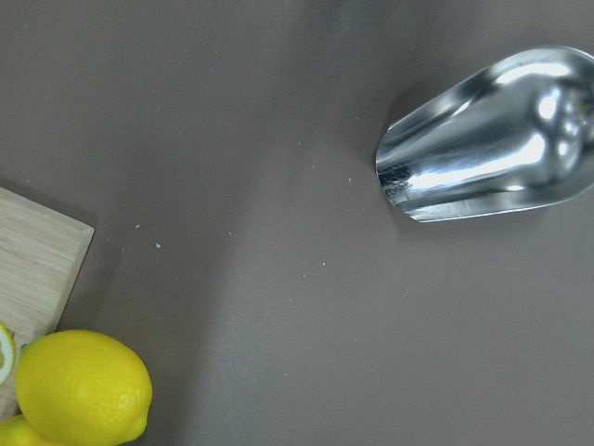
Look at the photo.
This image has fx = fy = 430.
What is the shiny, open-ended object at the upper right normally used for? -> It is normally used for scooping up dry goods such as flour, grain or ice.
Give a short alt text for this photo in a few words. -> Metal scoop and lemons on a dark surface
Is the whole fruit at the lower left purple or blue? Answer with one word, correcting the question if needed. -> Yellow
From the camera, how far is the metal scoop at (x=492, y=158)? A rough figure will do. Write numbers in words. -> Two hundred seventy-nine millimetres
